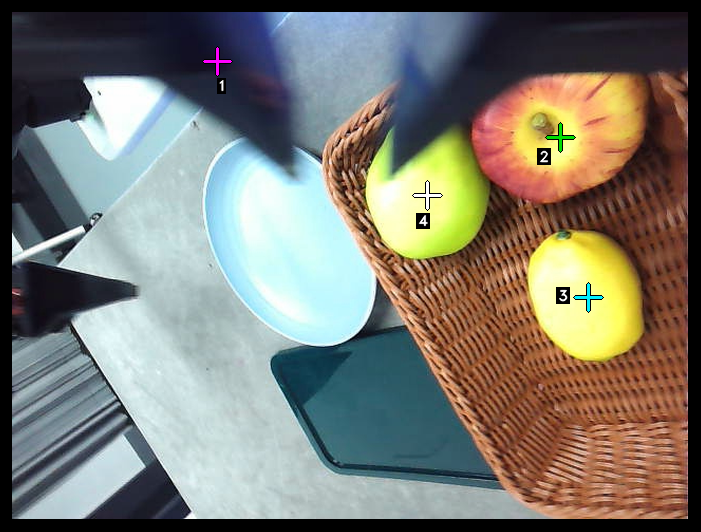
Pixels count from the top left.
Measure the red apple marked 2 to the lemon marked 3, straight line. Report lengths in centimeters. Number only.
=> 9
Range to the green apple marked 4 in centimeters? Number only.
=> 25
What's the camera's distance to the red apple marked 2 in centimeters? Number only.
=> 21
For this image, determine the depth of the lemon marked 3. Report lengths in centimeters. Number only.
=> 25
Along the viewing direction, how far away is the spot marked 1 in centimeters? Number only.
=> 9
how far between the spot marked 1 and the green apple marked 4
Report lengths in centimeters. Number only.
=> 17
